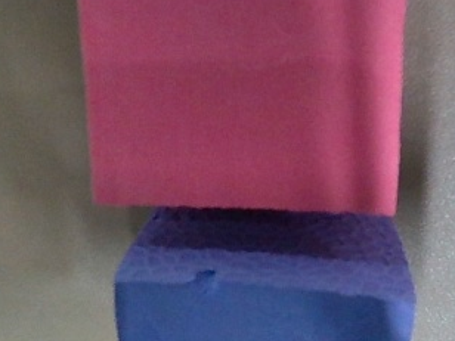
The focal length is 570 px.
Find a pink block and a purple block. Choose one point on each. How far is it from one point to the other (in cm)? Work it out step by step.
Pink block: pixel (241, 5), depth ≈ 10.0 cm
Purple block: pixel (265, 322), depth ≈ 11.1 cm
Offset across the image ≈ 5.9 cm
Depth offset = 11.1 − 10.0 = 1.1 cm
Total distance = √(offset across the image² + depth offset²) = √(5.9² + 1.1²) = 6.0 cm
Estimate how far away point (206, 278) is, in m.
0.11
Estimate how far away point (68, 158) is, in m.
0.17
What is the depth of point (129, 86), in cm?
10.4
